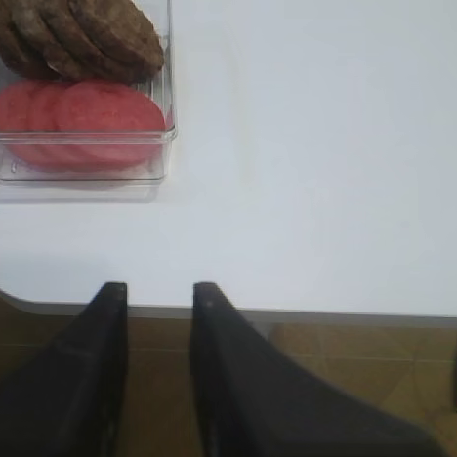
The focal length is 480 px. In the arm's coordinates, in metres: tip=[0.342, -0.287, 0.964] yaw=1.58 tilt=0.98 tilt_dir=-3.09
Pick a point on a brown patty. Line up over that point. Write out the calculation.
Brown patty: at (116, 26)
Where the gripper would land: (174, 432)
Gap right in the picture ≈ -0.038 m
Gap up in the picture ≈ 0.269 m
Picture right, in the arm's axes = (cos(yaw), sin(yaw)) = (cos(1.58), sin(1.58)) = (-0.009, 1.000)
Picture up, in the arm's axes = (-sin(yaw), cos(yaw)) = (-1.000, -0.009)
Move = gap right * picture right + gap up * picture up = -0.038 * (-0.009, 1.000) + 0.269 * (-1.000, -0.009) = (-0.269, -0.040) m
New position = tip + move = (0.342, -0.287) + (-0.269, -0.040) = (0.073, -0.327) m
Length of the move = sqrt((-0.269)^2 + (-0.040)^2) = 0.272 m
Lined up before moving (within 0.02 m)? 0.272 >= 0.02, so no
